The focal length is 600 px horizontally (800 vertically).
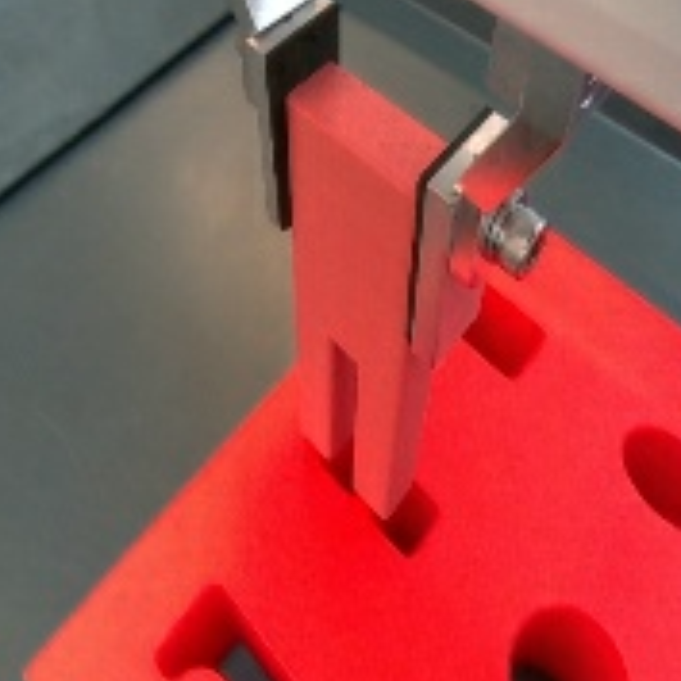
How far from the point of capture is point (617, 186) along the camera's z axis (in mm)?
342

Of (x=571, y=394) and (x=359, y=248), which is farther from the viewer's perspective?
(x=571, y=394)

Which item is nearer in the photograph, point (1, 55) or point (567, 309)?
point (567, 309)

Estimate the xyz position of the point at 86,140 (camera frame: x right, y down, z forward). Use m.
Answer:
(-0.152, -0.090, 0.361)

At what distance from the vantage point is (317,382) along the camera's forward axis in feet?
0.593

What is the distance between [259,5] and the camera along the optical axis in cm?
12.6

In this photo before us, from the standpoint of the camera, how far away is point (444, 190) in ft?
0.356

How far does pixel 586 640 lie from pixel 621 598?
0.050 ft

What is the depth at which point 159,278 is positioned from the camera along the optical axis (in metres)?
0.312

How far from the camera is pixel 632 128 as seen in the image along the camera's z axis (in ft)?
1.182

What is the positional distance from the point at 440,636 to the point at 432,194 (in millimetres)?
114

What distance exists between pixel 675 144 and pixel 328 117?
298mm

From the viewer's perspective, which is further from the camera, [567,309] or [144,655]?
[567,309]

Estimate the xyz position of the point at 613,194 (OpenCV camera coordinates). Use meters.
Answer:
(0.153, -0.061, 0.339)

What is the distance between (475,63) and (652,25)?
1.103ft

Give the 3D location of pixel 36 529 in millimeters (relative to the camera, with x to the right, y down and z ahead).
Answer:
(-129, 60, 250)

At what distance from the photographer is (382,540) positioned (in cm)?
19.5

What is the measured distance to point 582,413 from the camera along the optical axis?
21.6cm

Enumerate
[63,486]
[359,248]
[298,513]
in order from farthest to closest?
[63,486] > [298,513] > [359,248]

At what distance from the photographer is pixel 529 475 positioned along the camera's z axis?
0.673 ft

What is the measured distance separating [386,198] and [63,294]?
0.785 ft

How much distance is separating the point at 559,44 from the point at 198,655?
0.181 m

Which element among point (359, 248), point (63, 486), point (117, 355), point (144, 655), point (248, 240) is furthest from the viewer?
point (248, 240)
